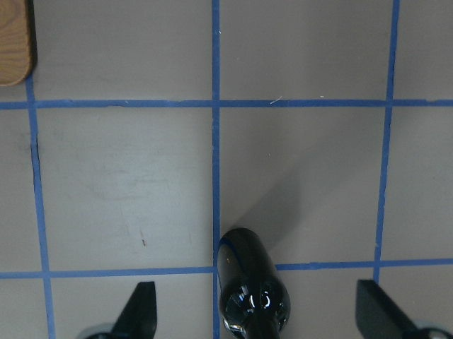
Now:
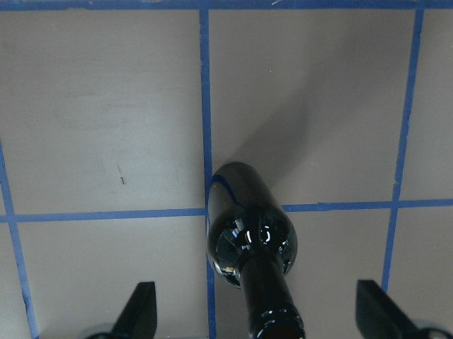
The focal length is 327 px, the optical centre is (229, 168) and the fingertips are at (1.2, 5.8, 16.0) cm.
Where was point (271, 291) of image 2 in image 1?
out of view
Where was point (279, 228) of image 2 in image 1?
[275, 293]
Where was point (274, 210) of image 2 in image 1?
[272, 277]
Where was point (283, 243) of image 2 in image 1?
[279, 304]
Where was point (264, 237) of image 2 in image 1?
[264, 302]
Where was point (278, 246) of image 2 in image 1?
[275, 310]
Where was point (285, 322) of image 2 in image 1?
out of view
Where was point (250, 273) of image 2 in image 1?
[253, 331]
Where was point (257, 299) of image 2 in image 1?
out of view
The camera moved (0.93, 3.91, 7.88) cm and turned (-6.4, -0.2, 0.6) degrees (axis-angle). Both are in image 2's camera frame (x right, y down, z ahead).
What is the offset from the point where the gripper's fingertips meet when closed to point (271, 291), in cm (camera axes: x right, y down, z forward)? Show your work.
In image 1: out of view, so can't triangulate
Estimated depth ≈ 19.1 cm
Right of the camera = (x − centre x) × depth / focal length = (271 − 229) × 19.1 / 327 = 2.5 cm
Down from the camera = (y − centre y) × depth / focal length = (291 − 168) × 19.1 / 327 = 7.2 cm
From the fingertips = (right, down, depth) − fingertips = (2.5, 7.2, 19.1) − (1.2, 5.8, 16.0) = (1.3, 1.4, 3.1) cm
Is that point where the fingertips would close? no
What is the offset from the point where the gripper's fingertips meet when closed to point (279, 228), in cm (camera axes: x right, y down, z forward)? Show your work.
In image 1: (275, 293)
Lens distortion: small
Corrected for the turn = (275, 293) rotated by (6.4, 0.2, -0.6) degrees = (276, 252)
Parallax in y = 252 − 228 = 24 px
Pixels from centre = 252 − 168 = 84 px
Depth = (focal length × move down − pixels from centre × move ahead) / parallax = (327 × 3.91 − 84 × 7.88) / 24 = (1278.57 − 661.92) / 24 = 616.65 / 24 = 25.7 cm
Right of the camera = (x − centre x) × depth / focal length = (279 − 229) × 25.7 / 327 = 3.9 cm
Down from the camera = (y − centre y) × depth / focal length = (228 − 168) × 25.7 / 327 = 4.7 cm
From the fingertips = (right, down, depth) − fingertips = (3.9, 4.7, 25.7) − (1.2, 5.8, 16.0) = (2.7, -1.1, 9.7) cm
Is that point where the fingertips would close? no
